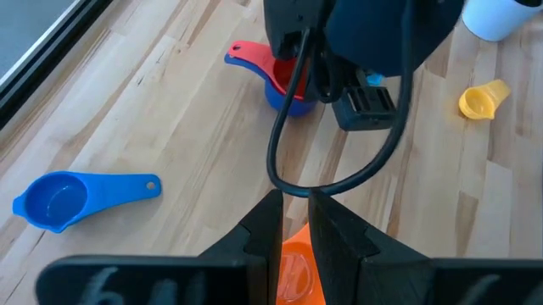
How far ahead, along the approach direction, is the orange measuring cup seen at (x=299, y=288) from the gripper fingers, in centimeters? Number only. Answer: 15.2
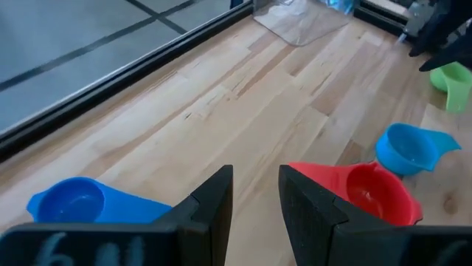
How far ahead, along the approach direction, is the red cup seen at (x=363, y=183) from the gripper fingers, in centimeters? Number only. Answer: 15.1
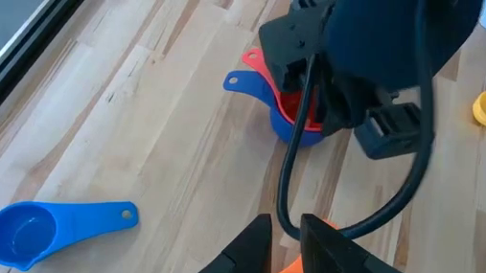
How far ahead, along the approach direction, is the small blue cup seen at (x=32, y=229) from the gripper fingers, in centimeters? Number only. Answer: 17.8
